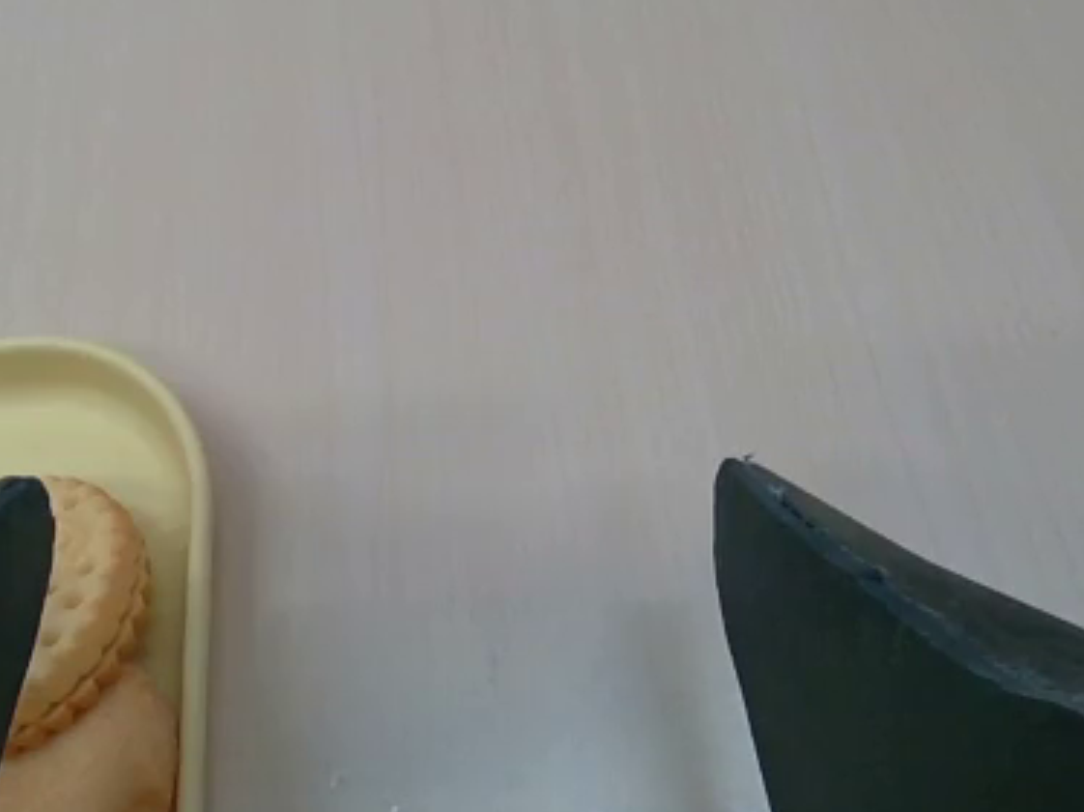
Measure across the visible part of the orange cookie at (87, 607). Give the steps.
Physical size ≈ 3.6 cm
Opposite edges: (72, 720), (104, 493)
Size in the image = √((104 - 72)² + (720 - 493)²) = 229 px
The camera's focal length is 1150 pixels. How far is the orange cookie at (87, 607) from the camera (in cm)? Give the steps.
Distance from the camera = focal length × physical size / size in the image = 1150 × 3.6 / 229 = 18.1 cm
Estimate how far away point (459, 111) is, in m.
0.243
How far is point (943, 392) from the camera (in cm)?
20.1
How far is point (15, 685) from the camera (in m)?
0.136
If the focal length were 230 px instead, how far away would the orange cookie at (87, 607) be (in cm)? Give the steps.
Distance from the camera = focal length × physical size / size in the image = 230 × 3.6 / 229 = 3.6 cm
